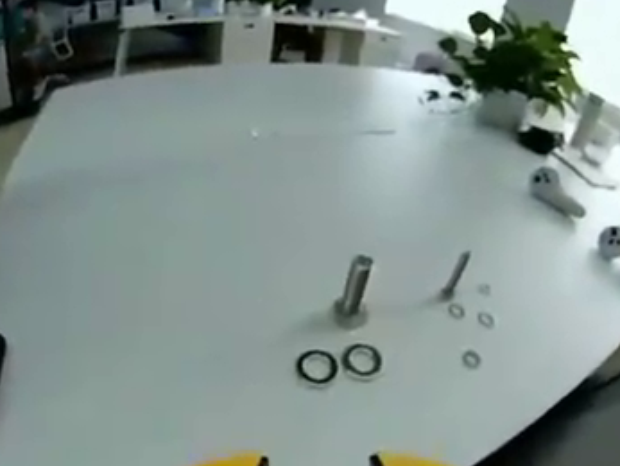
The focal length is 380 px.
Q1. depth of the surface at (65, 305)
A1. Approx. 30.5 cm

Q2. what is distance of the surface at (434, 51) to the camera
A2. Approx. 340.6 cm

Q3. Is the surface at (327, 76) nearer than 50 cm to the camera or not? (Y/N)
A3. N

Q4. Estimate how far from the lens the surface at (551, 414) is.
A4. Approx. 27.5 cm

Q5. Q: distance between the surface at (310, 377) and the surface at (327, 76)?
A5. Approx. 100.4 cm

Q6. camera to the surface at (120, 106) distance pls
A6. Approx. 74.4 cm

